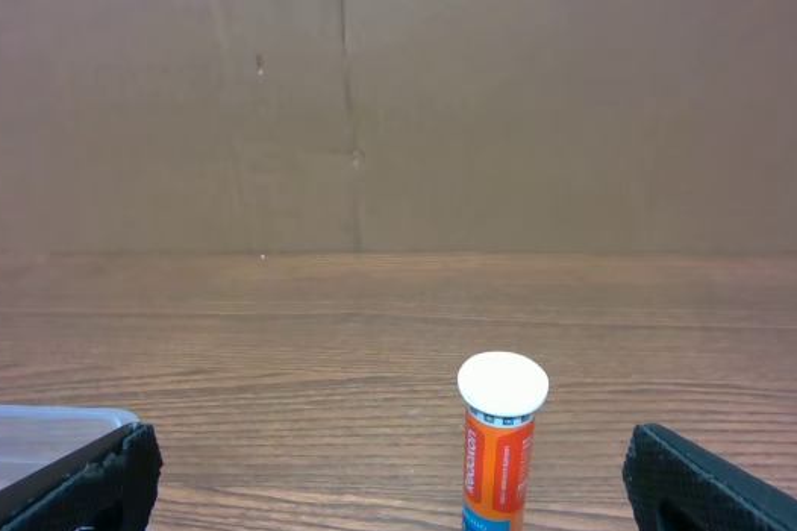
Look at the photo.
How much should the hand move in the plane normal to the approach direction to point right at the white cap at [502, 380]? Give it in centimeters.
Go 4.6 cm to the right and 4.9 cm down.

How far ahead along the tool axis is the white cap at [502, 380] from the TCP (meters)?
0.088 m forward.

